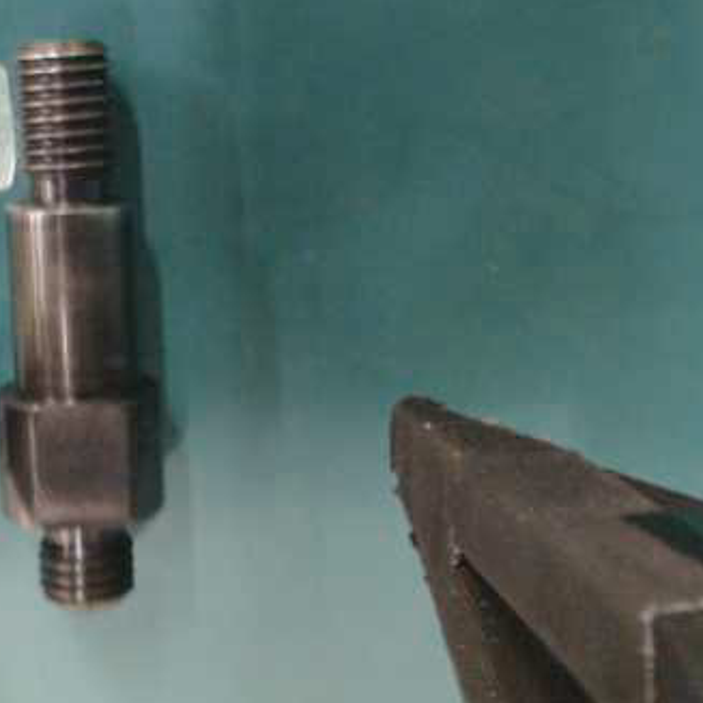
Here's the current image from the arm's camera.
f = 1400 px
**Question:** How big is the shaft along its longest side?
**Answer:** I'd put the shaft at 6.2 cm.

